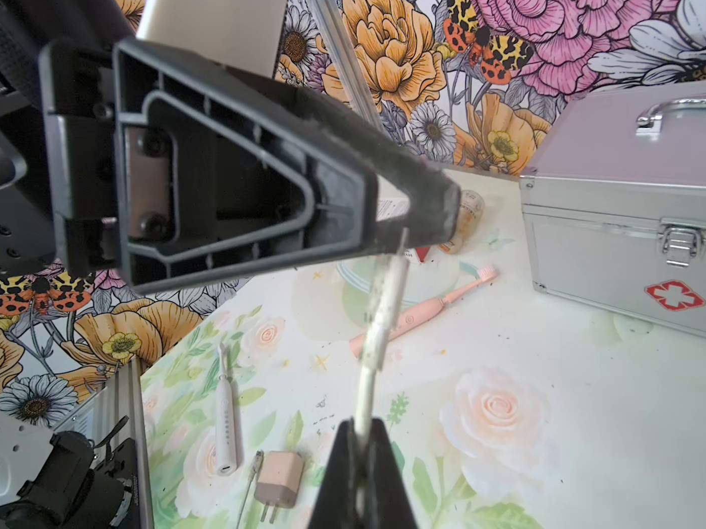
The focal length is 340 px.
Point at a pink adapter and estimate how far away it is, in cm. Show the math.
Location: (279, 485)
Edge pixels: (257, 482), (297, 490)
Size in the image = sqrt((297 - 257)**2 + (490 - 482)**2) = 41 px
Real size ~ 4.5 cm
Depth = focal length * real size / size in the image = 340 * 4.5 / 41 = 37.3 cm
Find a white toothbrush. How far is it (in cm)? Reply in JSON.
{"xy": [225, 426], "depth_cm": 45.8}
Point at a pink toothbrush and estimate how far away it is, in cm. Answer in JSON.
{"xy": [424, 309], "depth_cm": 45.9}
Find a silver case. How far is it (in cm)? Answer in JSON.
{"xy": [670, 217], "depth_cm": 27.0}
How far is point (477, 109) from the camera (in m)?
0.604
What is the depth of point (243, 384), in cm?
52.4
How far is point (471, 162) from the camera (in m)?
0.698
